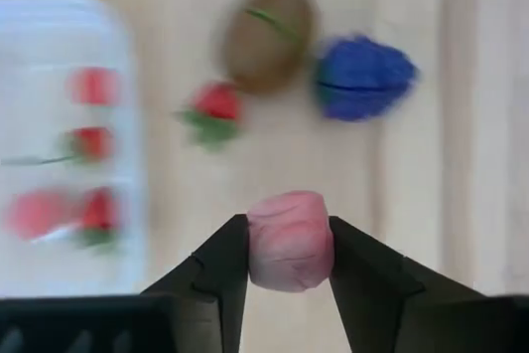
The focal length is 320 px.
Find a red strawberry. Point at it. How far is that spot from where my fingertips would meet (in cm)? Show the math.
Where the fingertips would meet: at (291, 233), depth ~ 11.0 cm
Red strawberry: at (217, 102), depth ~ 18.6 cm
Forward = object depth - fingertip depth = 18.6 - 11.0 = 7.6 cm
Right of the fingertips ~ -3.5 cm
Down from the fingertips ~ -6.2 cm
Distance = sqrt(forward**2 + right**2 + down**2) = sqrt(7.6**2 + (-3.5)**2 + (-6.2)**2) = 10.4 cm
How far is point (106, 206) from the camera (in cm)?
22.2
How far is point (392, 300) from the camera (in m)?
0.062
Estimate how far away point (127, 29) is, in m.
0.212
